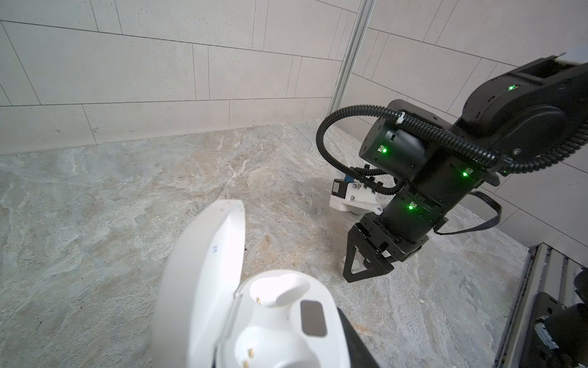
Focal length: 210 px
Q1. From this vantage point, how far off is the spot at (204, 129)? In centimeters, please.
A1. About 63.7 centimeters

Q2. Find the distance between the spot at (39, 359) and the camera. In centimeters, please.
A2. About 18.2 centimeters

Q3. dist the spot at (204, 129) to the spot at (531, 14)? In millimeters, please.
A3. About 816 millimeters

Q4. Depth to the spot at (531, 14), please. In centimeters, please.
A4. About 50.0 centimeters

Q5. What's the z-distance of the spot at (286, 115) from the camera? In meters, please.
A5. About 0.810 meters

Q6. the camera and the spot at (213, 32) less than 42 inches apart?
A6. Yep

